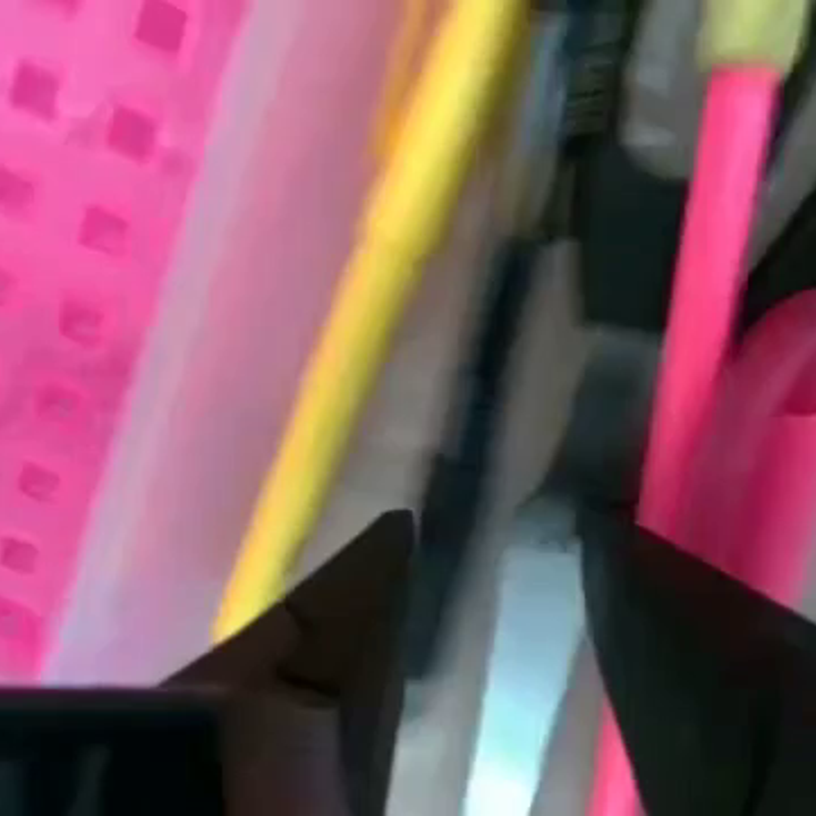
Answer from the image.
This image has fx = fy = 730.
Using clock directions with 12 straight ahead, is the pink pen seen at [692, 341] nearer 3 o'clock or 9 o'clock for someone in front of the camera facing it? 9 o'clock
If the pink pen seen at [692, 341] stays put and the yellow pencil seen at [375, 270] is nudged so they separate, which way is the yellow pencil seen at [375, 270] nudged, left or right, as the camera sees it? left
